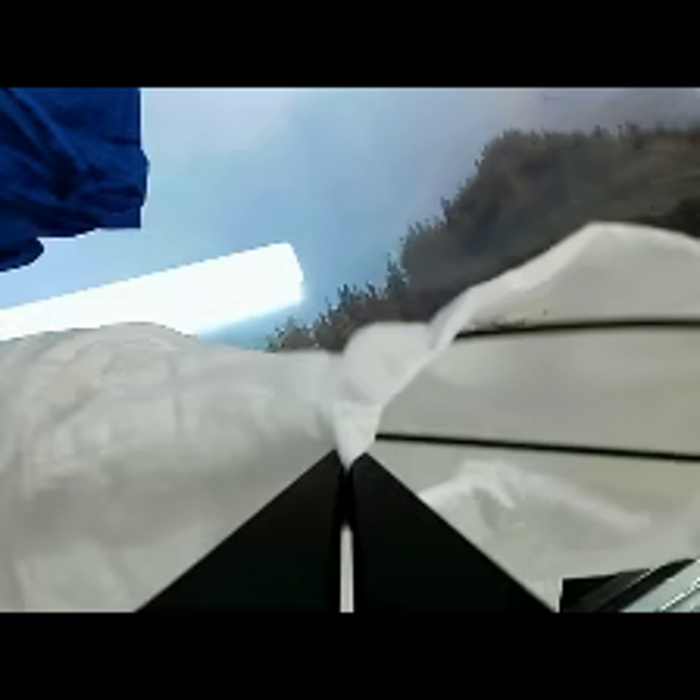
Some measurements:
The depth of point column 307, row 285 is 60.7cm.
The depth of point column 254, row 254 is 59.8cm.
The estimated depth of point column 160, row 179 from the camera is 58.8cm.
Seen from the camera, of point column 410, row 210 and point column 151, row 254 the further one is point column 410, row 210.
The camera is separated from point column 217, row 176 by 60.8cm.
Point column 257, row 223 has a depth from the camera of 60.9cm.
